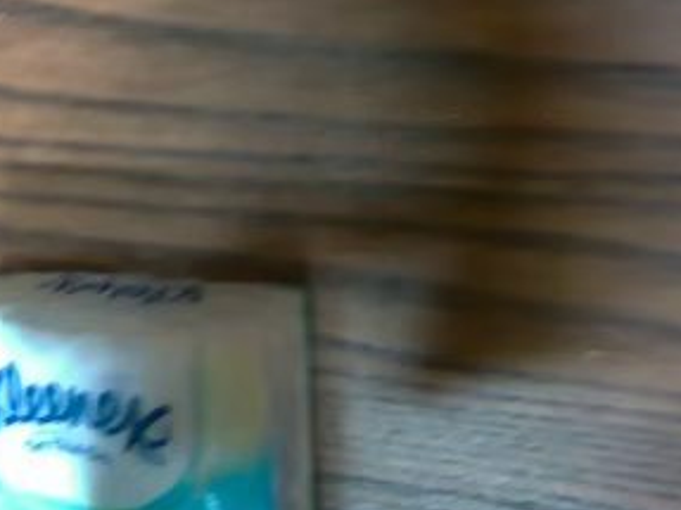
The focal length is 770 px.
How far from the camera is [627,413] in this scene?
11.0cm

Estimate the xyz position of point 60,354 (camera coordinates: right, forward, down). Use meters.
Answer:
(-0.035, 0.092, 0.012)

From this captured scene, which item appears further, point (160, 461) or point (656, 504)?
point (656, 504)

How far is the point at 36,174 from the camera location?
0.113 metres

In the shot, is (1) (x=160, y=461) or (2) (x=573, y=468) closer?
(1) (x=160, y=461)

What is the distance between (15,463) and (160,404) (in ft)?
0.073

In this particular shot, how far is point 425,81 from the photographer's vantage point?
101mm

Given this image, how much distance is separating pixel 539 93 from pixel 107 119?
58 mm

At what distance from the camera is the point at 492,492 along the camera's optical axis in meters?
0.117

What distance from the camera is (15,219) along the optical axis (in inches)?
4.54

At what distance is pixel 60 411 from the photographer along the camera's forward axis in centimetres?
9.2

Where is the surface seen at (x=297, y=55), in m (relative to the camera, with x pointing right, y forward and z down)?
(-0.006, 0.102, -0.026)

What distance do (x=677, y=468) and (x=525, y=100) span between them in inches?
2.19

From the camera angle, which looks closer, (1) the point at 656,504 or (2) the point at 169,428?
(2) the point at 169,428

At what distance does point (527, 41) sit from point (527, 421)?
5.2 centimetres

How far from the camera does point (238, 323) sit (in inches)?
3.82

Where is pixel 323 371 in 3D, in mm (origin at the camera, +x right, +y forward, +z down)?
(-3, 115, 17)

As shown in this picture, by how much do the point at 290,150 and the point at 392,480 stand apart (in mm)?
53

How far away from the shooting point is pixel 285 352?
0.343ft

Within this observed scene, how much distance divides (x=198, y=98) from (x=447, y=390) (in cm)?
5.4

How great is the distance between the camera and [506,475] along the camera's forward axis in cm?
11.6
